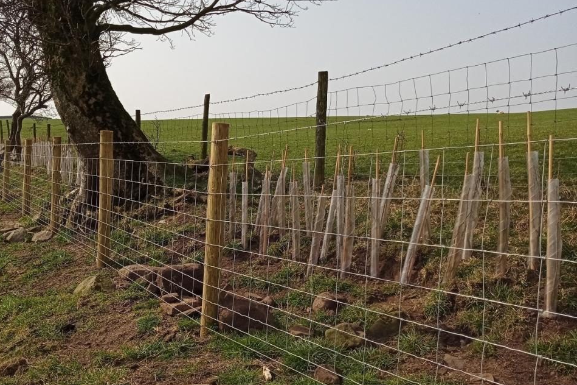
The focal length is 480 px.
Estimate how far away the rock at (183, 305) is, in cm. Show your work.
Edge pixels: (160, 306), (201, 301)
True span ≈ 37.3 cm
Span in pixels = √((201 - 160)² + (306 - 301)²) = 41 px
Depth = focal length × true span / span in pixels = 480 × 37.3 / 41 = 436.7 cm
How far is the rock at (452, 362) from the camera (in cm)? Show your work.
Edge pixels: (442, 358), (465, 366)
True span ≈ 15.5 cm
Span in pixels = √((465 - 442)² + (366 - 358)²) = 24 px
Depth = focal length × true span / span in pixels = 480 × 15.5 / 24 = 310.0 cm
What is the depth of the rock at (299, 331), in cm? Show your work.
Edge pixels: (288, 329), (313, 333)
True span ≈ 19.5 cm
Span in pixels = √((313 - 288)² + (333 - 329)²) = 25 px
Depth = focal length × true span / span in pixels = 480 × 19.5 / 25 = 374.4 cm
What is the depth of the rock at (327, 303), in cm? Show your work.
Edge pixels: (311, 304), (347, 302)
True span ≈ 30.4 cm
Span in pixels = √((347 - 311)² + (304 - 302)²) = 36 px
Depth = focal length × true span / span in pixels = 480 × 30.4 / 36 = 405.3 cm
